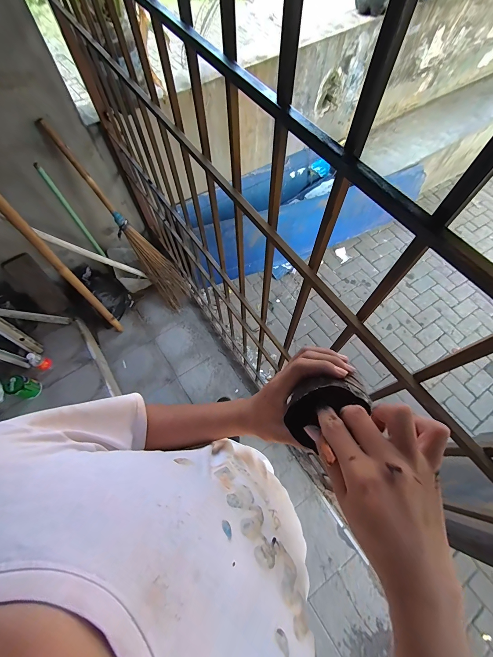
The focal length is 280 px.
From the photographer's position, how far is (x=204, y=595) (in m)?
0.208

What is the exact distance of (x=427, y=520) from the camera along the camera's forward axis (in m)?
0.222

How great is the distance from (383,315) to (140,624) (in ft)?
6.869

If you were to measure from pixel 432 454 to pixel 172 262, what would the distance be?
1.665 m

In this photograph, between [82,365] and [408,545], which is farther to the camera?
[82,365]

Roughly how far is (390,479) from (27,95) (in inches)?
62.23

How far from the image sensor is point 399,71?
6.073ft

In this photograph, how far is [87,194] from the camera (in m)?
1.351

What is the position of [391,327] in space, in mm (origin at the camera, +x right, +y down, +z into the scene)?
(993, -5, 1919)

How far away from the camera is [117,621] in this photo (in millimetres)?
170

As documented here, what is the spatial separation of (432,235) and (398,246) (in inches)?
86.94

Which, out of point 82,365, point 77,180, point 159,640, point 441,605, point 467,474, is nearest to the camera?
point 159,640

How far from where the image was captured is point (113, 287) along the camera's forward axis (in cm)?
158.6

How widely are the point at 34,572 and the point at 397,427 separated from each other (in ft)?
0.904

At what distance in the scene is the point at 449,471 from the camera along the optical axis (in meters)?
0.975

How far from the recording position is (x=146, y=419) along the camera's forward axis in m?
0.438

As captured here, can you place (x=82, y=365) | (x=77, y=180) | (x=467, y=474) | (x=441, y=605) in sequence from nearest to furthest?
1. (x=441, y=605)
2. (x=467, y=474)
3. (x=77, y=180)
4. (x=82, y=365)

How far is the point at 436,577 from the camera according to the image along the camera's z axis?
217 millimetres

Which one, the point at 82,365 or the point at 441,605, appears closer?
the point at 441,605

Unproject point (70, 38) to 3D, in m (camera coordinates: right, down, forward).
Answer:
(-0.589, -0.967, 0.936)

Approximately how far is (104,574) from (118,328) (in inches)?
63.01

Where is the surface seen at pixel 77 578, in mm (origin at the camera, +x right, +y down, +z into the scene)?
(-107, 158, 178)

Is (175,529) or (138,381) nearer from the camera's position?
(175,529)
